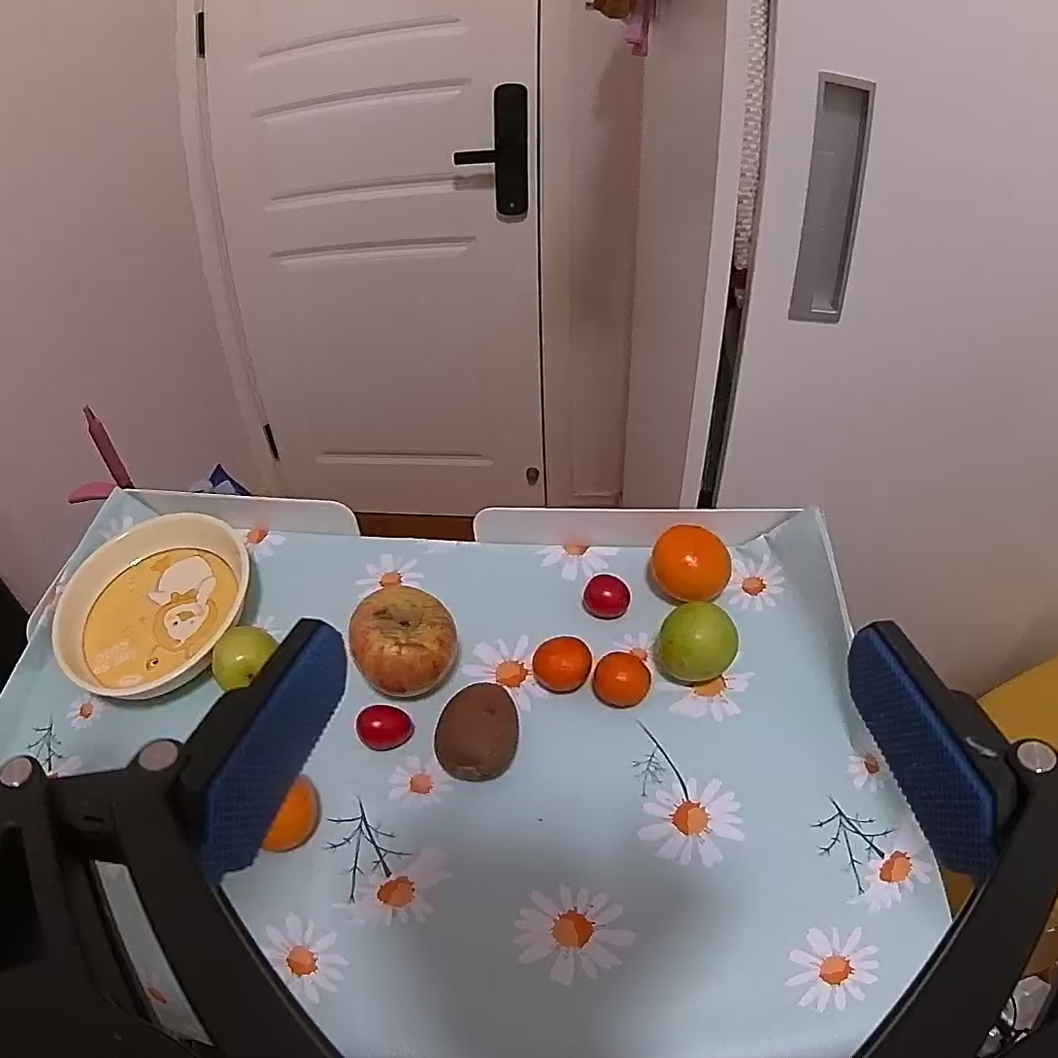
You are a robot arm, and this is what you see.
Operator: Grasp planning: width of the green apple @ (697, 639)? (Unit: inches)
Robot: roughly 2.2 inches
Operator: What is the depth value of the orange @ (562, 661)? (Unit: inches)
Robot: roughly 14.1 inches
